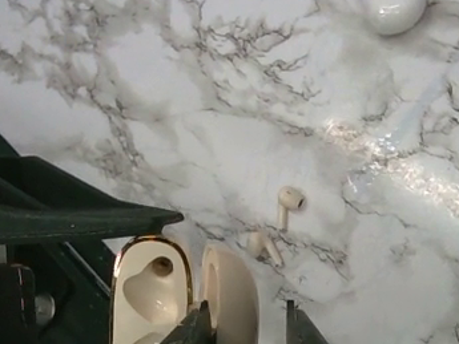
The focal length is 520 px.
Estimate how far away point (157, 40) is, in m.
0.45
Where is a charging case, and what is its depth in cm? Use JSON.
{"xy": [152, 275], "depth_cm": 14.7}
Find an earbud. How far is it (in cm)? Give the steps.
Location: (261, 242)
Edges: (247, 240), (280, 252)
Size in pixels = sqrt((280 - 247)^2 + (252 - 240)^2) = 35 px
Real size ≈ 2.5 cm
Depth = focal length * real size / size in pixels = 520 * 2.5 / 35 = 37.1 cm
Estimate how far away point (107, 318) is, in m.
0.43
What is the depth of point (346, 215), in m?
0.35
